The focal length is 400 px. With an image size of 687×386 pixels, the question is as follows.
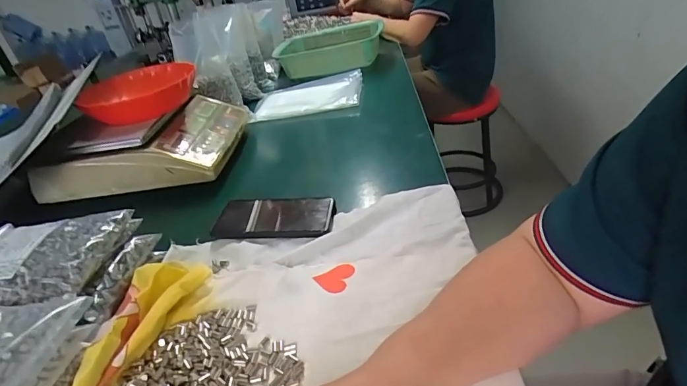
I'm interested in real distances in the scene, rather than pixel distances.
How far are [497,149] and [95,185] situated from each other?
4.700ft

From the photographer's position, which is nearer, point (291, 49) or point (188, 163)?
point (188, 163)

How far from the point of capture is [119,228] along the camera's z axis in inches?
18.09

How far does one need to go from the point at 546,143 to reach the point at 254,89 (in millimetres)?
1295

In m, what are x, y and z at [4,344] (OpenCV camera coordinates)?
(-0.265, 0.118, 0.313)

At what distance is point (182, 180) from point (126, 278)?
247mm

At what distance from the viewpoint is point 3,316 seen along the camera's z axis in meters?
0.34

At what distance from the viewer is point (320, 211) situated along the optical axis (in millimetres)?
545

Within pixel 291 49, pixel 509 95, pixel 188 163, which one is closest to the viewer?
pixel 188 163

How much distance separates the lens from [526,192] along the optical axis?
1.74 m

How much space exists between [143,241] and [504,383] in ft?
1.38

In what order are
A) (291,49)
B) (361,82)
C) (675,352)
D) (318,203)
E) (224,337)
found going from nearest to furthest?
1. (675,352)
2. (224,337)
3. (318,203)
4. (361,82)
5. (291,49)

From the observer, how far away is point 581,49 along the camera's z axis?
1.60 meters

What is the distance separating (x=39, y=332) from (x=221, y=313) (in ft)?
0.51

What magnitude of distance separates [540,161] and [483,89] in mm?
508

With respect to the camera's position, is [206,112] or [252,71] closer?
[206,112]

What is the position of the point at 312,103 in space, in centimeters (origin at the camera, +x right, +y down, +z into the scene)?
(-7.0, -20.4, 91.1)

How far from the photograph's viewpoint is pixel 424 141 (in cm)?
69.3

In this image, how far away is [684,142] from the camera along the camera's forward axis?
0.22 meters

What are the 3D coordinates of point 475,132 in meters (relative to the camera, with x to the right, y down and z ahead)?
(0.607, -0.277, 1.844)

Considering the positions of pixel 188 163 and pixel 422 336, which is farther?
pixel 188 163

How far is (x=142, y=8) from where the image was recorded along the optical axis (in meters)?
1.39

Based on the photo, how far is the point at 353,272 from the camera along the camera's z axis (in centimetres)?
45.1
